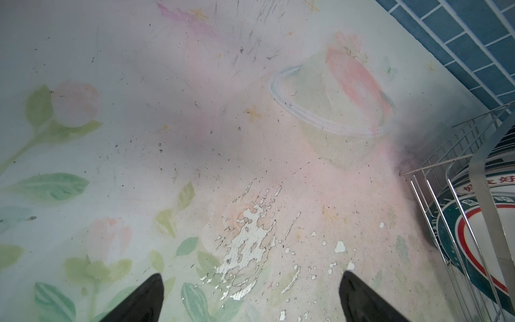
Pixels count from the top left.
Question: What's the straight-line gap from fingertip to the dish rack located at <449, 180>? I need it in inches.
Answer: about 14.1 in

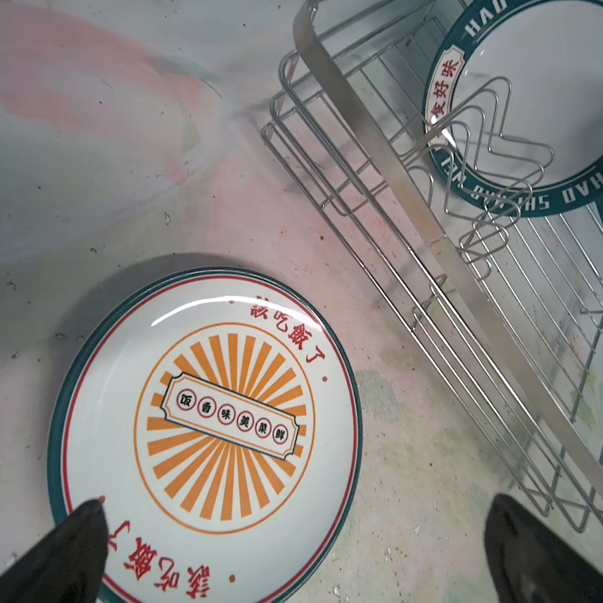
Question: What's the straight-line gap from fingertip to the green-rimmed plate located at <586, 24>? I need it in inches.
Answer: about 14.9 in

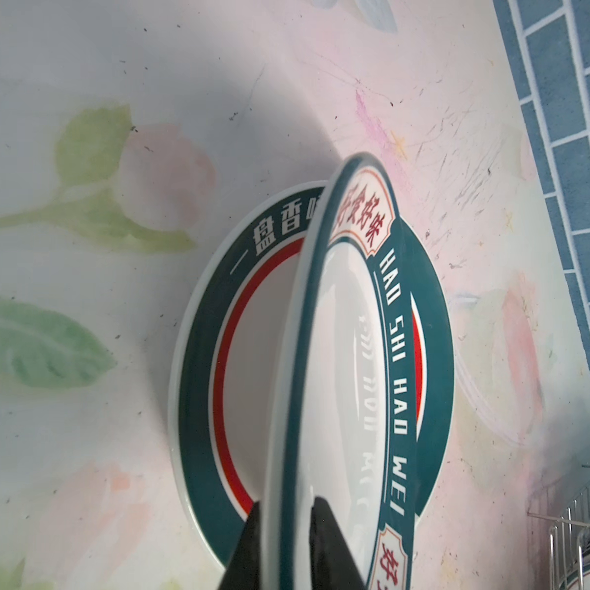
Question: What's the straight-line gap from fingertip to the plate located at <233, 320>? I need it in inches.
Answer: about 3.2 in

